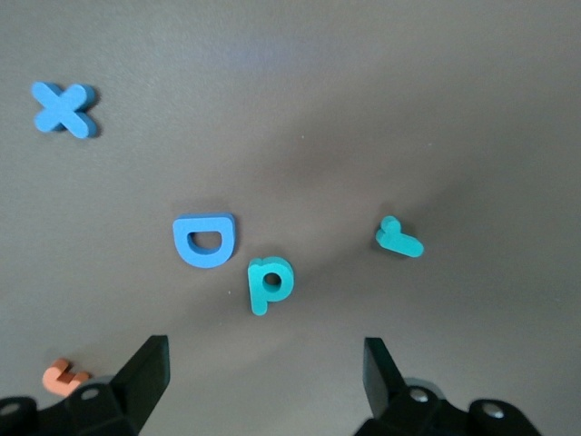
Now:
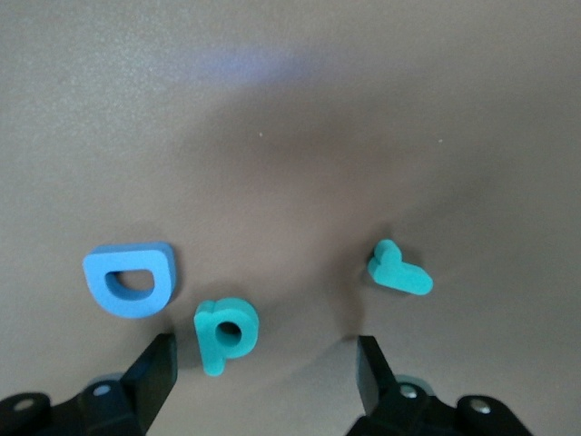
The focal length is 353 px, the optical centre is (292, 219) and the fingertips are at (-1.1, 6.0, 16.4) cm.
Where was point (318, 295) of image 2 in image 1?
[338, 255]
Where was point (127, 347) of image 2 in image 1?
[196, 290]
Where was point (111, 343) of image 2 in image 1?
[184, 288]
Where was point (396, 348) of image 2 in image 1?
[396, 300]
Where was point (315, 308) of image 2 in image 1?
[336, 265]
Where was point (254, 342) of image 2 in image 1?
[290, 289]
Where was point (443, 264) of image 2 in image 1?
[432, 236]
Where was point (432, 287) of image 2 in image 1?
[423, 252]
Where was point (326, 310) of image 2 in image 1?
[344, 267]
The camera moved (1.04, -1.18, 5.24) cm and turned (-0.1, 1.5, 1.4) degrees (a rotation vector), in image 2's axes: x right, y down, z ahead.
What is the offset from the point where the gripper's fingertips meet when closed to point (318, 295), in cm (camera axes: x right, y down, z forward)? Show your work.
Same point in image 1: (338, 255)
Lens distortion: small
With the camera's turn undone = (338, 255) rotated by (0.1, -1.5, -1.4) degrees = (329, 253)
Disparity in y = 253 - 295 = -42 px
Pixels from centre = 253 - 219 = 34 px
Depth = (focal length × move down - pixels from centre × move ahead) / disparity = (353 × (-1.18) - 34 × 5.24) / (-42) = (-416.54 - 178.16) / (-42) = -594.7 / (-42) = 14.2 cm
Right of the camera = (x - centre x) × depth / focal length = (318 - 292) × 14.2 / 353 = 1.0 cm
Down from the camera = (y - centre y) × depth / focal length = (295 - 219) × 14.2 / 353 = 3.1 cm
Offset = (right, down, depth) - fingertips = (1.0, 3.1, 14.2) - (-1.1, 6.0, 16.4) = (2.1, -2.9, -2.2) cm
Is that point where the fingertips would close? no
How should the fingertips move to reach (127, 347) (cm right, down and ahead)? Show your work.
Same point in image 1: (196, 290)
Lens distortion: small
With the camera's turn undone = (196, 290) rotated by (0.1, -1.5, -1.4) degrees = (188, 292)
Disparity in x = 188 - 127 = 61 px
Pixels from centre = 188 - 292 = -104 px
Depth = (focal length × move right - pixels from centre × move ahead) / disparity = (353 × 1.04 - (-104) × 5.24) / 61 = (367.12 - (-544.96)) / 61 = 912.08 / 61 = 15.0 cm
Right of the camera = (x - centre x) × depth / focal length = (127 - 292) × 15.0 / 353 = -7.0 cm
Down from the camera = (y - centre y) × depth / focal length = (347 - 219) × 15.0 / 353 = 5.4 cm
Offset = (right, down, depth) - fingertips = (-7.0, 5.4, 15.0) - (-1.1, 6.0, 16.4) = (-5.9, -0.6, -1.4) cm
Is that point where the fingertips would close? no
